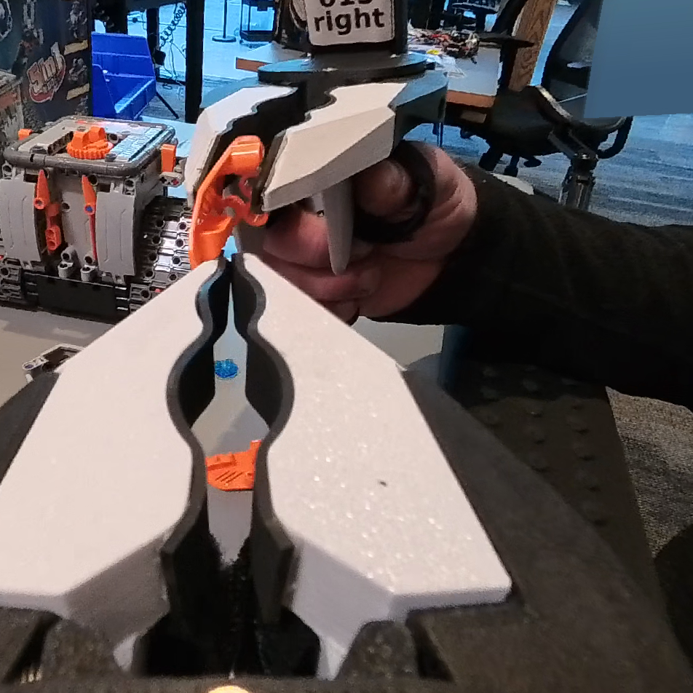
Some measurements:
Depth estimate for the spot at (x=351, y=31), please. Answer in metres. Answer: 0.267 metres.
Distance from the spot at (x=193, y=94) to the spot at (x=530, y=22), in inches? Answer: The distance is about 111.2 inches.
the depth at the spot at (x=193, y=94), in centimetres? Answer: Roughly 162.4 centimetres.
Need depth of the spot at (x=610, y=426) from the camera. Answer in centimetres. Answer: 35.7 centimetres.
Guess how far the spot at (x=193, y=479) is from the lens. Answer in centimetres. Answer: Maybe 7.5 centimetres.
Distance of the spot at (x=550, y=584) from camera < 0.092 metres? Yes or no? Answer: Yes.
